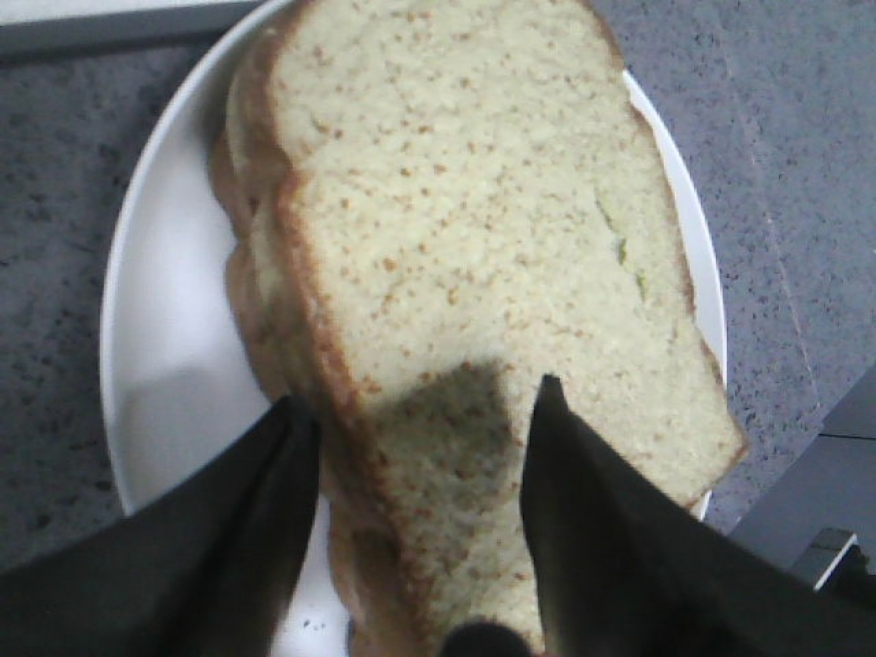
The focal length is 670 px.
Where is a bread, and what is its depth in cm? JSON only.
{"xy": [479, 221], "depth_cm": 13.7}
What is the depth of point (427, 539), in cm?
12.5
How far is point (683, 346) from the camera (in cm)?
17.2
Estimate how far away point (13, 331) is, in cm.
12.4
